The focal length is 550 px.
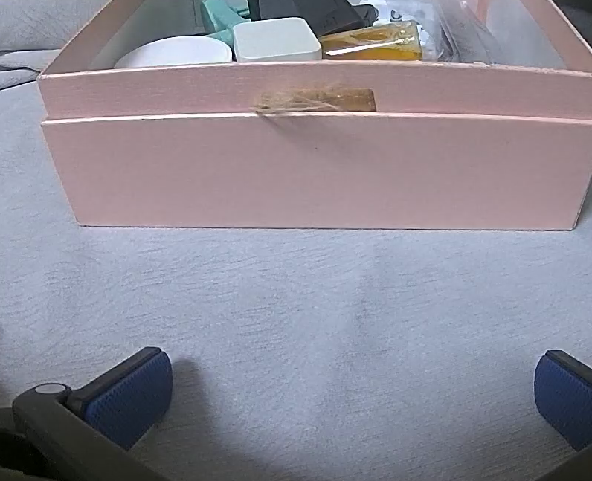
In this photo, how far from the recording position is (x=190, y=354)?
0.17m

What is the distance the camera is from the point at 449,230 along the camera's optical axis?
0.20 meters

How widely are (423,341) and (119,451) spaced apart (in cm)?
11.4

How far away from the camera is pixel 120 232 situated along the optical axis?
213 millimetres

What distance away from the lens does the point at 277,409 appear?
0.15 meters

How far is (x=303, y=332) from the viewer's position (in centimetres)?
17.3

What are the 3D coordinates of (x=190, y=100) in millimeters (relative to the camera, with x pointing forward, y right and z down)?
(175, -35, -45)

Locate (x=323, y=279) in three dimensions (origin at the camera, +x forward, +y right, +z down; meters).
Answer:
(0.190, 0.009, 0.013)

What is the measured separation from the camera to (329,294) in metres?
0.18

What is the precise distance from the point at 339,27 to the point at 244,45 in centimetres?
7.9

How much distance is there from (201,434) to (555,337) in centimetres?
11.2

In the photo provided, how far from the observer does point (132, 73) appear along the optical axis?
6.73 inches

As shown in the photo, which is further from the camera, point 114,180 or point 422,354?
point 114,180

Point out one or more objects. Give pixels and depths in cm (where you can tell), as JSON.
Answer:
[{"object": "grey cloth", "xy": [344, 302], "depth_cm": 18.1}, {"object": "clear bag", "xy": [449, 10]}, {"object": "pink box", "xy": [321, 169], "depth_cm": 18.8}, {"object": "white square block", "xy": [276, 39], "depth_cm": 22.7}]

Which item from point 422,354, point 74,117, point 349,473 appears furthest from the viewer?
point 74,117

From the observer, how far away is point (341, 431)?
0.479 feet

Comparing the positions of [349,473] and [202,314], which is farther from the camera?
[202,314]

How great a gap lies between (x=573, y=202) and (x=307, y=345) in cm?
11.1
